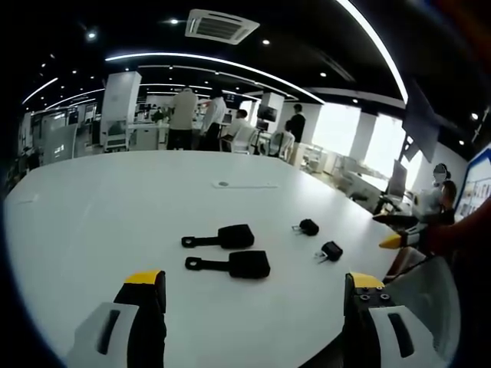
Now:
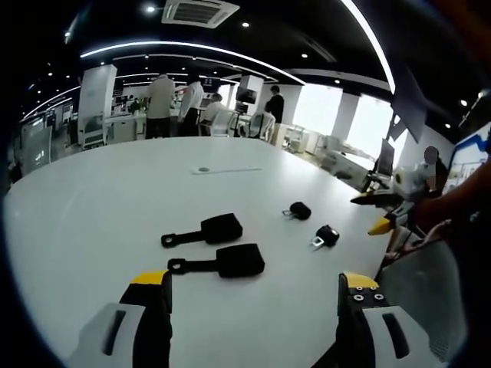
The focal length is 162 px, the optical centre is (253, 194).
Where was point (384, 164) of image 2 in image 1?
[396, 185]
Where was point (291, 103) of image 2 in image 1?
[311, 123]
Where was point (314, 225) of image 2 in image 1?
[321, 241]
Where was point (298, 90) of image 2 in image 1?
[317, 110]
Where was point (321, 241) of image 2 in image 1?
[325, 255]
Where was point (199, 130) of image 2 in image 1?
[220, 145]
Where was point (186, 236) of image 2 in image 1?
[204, 240]
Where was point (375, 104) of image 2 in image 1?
[392, 124]
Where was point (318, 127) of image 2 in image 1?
[336, 147]
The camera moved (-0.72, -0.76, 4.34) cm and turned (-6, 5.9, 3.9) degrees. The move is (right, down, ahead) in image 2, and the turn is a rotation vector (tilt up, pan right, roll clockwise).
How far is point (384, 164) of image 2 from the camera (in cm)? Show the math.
Same point in image 1: (396, 185)
Lens distortion: too large to triangulate
Depth ≈ 87.5 cm
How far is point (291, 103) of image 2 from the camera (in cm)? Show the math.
Same point in image 1: (311, 123)
Lens distortion: too large to triangulate
Depth ≈ 488.7 cm
